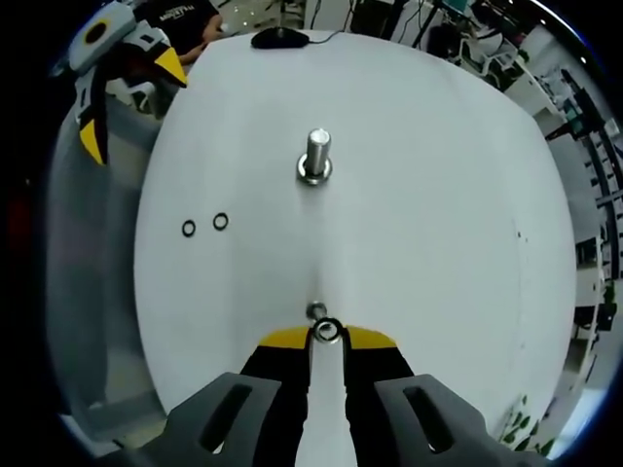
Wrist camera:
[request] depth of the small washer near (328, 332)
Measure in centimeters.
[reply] 13 cm
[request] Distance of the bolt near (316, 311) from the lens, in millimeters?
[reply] 190 mm
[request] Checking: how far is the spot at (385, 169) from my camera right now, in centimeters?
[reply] 23 cm
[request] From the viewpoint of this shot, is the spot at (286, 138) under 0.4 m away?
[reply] Yep
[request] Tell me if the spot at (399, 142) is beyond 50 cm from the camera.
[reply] Nope
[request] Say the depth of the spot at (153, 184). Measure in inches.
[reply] 8 in
